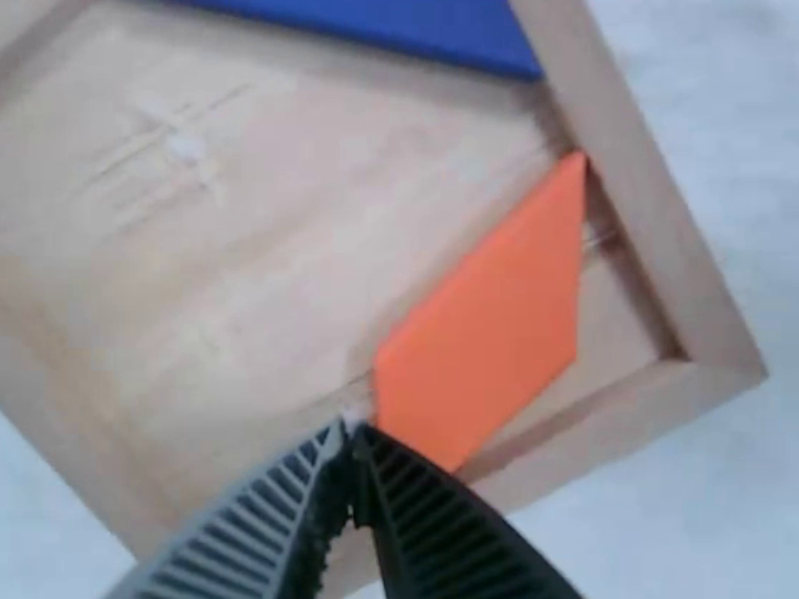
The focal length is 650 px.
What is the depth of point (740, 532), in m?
0.128
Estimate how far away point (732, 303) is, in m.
0.114
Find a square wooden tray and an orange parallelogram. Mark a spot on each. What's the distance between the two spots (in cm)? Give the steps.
Square wooden tray: at (670, 252), depth ≈ 11.1 cm
Orange parallelogram: at (483, 333), depth ≈ 11.4 cm
Gap in the image plane ≈ 3.4 cm
Depth gap = 11.4 - 11.1 = 0.3 cm
Total distance = √(gap in the image plane² + depth gap²) = √(3.4² + 0.3²) = 3.4 cm
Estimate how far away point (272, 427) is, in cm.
12.5
